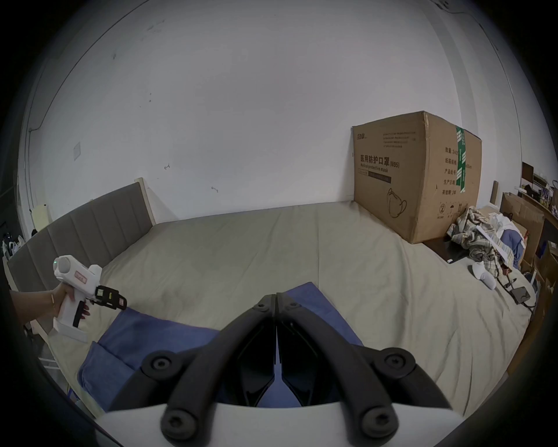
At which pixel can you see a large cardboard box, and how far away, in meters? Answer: [413, 178], 0.467 meters
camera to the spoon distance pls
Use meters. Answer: Not found.
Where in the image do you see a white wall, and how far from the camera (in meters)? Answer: [241, 105], 0.807 meters
